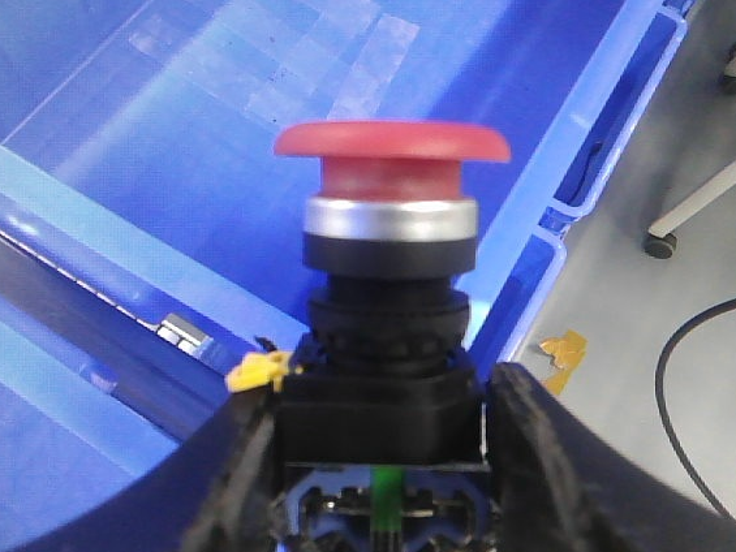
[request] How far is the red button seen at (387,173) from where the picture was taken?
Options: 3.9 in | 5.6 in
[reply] 3.9 in
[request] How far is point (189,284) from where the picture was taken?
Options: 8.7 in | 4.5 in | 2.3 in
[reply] 8.7 in
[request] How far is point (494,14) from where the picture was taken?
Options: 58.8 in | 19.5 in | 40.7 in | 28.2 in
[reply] 19.5 in
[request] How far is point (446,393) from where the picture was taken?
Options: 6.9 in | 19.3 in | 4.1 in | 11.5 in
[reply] 4.1 in
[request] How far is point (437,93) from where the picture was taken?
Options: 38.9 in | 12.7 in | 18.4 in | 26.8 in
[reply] 18.4 in
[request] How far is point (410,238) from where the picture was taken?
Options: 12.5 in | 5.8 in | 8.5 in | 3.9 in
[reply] 3.9 in
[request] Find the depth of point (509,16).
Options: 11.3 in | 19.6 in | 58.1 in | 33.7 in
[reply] 19.6 in
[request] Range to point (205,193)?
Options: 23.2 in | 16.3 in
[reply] 16.3 in
